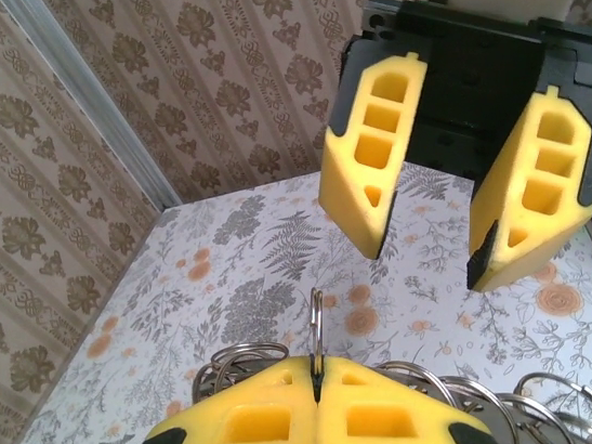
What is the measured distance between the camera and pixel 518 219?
11.9 cm

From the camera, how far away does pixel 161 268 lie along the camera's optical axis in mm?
731

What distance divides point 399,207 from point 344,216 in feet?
1.61

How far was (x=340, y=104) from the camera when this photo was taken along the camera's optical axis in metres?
0.14

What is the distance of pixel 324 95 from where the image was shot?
0.74m

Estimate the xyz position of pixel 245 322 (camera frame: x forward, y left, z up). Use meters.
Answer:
(0.553, 0.066, -0.131)

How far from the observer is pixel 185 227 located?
0.81m

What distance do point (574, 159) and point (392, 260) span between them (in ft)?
1.37

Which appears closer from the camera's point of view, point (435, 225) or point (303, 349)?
point (303, 349)

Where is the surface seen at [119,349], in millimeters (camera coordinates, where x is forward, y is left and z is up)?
(610, 253, -183)

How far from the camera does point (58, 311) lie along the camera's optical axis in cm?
67.9

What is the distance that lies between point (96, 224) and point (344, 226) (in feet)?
2.47

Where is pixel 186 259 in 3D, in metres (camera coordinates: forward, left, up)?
(0.721, 0.185, -0.063)

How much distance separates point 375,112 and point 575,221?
67 millimetres

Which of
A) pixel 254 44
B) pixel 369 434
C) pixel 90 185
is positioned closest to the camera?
pixel 369 434

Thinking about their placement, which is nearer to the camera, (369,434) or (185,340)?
(369,434)

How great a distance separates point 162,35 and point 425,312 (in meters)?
0.61

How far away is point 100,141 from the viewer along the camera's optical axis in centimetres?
82.8

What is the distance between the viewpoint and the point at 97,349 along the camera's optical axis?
0.63 meters

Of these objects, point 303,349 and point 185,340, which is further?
point 185,340

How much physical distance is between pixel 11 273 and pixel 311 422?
2.290 ft

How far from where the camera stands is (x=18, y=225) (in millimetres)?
647

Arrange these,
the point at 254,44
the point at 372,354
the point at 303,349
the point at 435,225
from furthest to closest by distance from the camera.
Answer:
the point at 254,44 > the point at 435,225 > the point at 303,349 > the point at 372,354
